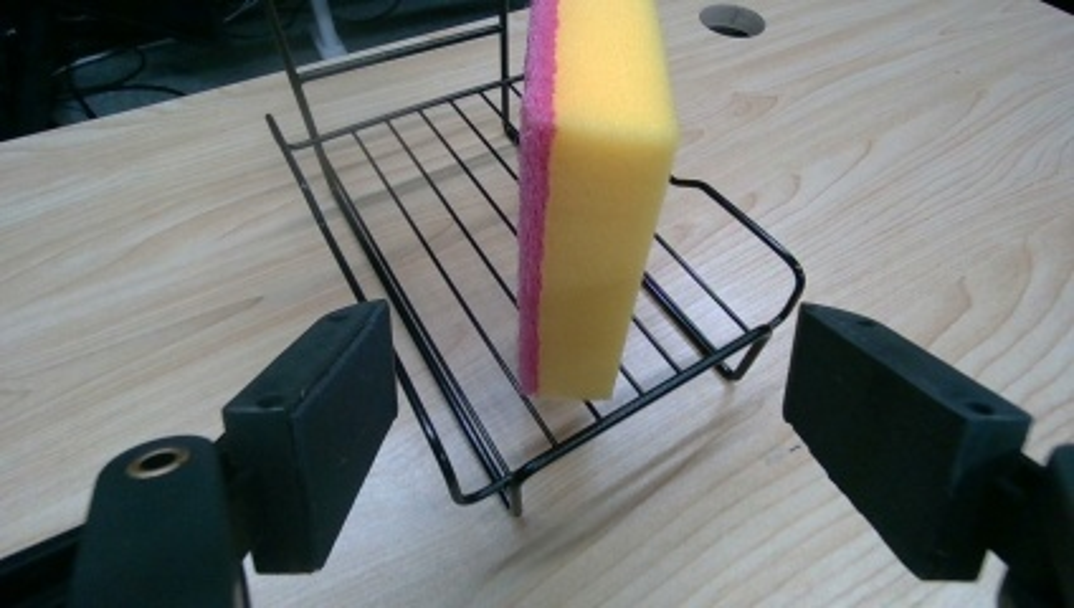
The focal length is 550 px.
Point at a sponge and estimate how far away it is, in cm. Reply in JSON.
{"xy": [599, 143], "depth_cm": 10.0}
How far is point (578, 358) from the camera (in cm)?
16.1
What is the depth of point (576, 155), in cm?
10.2
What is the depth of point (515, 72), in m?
0.35
